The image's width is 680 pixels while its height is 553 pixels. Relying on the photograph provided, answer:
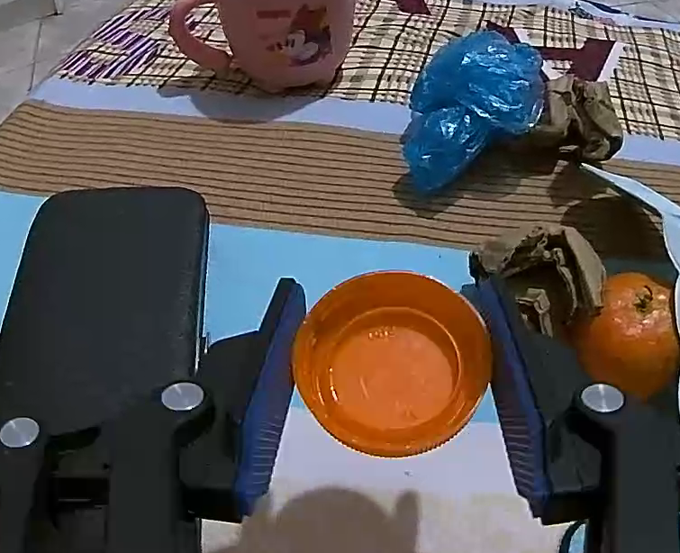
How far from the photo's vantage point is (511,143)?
0.851ft

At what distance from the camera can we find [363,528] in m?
0.166

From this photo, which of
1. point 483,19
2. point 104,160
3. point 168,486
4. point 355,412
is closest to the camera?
point 168,486

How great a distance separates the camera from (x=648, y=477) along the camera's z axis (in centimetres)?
6.0

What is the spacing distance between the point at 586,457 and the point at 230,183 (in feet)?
0.717

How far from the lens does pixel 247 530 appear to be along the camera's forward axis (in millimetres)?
165

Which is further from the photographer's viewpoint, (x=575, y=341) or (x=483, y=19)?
(x=483, y=19)

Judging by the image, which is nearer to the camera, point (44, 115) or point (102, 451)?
point (102, 451)

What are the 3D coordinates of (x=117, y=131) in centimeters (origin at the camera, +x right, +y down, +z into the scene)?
(-12.4, -7.4, 28.3)

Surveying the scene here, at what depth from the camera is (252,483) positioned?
0.244ft

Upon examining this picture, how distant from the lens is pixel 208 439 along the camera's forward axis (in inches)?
3.06

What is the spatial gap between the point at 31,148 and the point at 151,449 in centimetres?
26.6

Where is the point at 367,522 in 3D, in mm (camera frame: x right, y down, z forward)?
(7, 80, 167)

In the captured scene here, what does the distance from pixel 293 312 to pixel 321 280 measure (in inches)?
4.39

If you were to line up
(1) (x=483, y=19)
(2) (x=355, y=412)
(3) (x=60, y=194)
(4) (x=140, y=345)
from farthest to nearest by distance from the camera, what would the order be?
(1) (x=483, y=19) → (3) (x=60, y=194) → (4) (x=140, y=345) → (2) (x=355, y=412)

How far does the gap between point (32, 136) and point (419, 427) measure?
10.90 inches

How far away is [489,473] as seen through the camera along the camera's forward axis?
174 millimetres

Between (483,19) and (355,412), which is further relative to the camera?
(483,19)

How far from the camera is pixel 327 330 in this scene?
11.7 cm

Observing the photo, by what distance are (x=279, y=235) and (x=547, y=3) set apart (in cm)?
30.2

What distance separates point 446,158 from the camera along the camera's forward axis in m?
0.238

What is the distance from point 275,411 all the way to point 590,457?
0.051 meters

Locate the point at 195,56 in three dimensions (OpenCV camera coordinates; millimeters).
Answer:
(-87, -125, 300)
